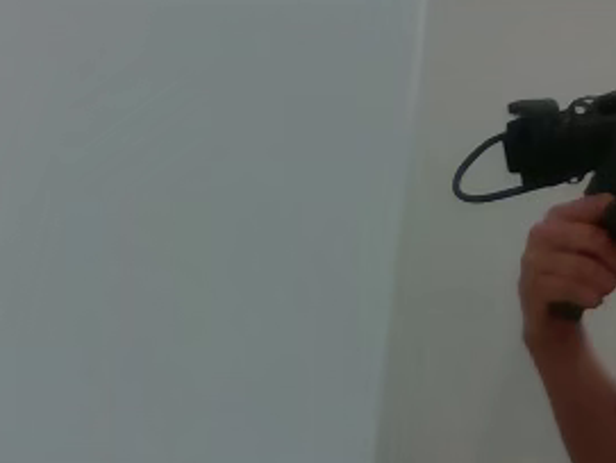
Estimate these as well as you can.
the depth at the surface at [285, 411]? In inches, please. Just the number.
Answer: 32.2
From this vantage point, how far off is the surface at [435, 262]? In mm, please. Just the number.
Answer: 1575
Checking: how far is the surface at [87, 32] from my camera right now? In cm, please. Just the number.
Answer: 85.6
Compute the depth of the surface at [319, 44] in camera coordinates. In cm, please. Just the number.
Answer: 86.1
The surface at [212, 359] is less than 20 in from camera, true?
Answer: no
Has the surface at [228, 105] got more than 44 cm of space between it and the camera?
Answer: yes
